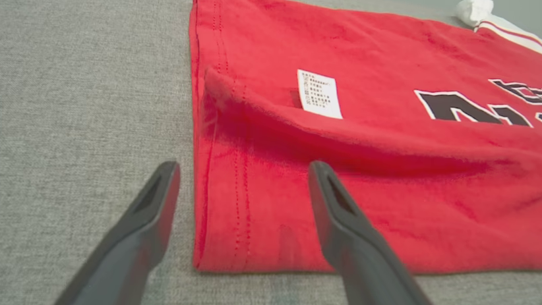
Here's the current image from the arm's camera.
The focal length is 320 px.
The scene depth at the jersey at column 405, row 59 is 25.5 centimeters.
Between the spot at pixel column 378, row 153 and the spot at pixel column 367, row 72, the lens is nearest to the spot at pixel column 378, row 153.
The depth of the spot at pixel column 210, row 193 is 13.0 centimeters.
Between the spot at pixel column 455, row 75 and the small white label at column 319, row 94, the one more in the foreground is the small white label at column 319, row 94.
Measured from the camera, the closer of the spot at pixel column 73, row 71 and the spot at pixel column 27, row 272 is the spot at pixel column 27, row 272.
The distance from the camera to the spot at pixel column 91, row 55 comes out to 17.6 centimeters.
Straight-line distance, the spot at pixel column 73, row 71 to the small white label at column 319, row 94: 14.0 centimeters.
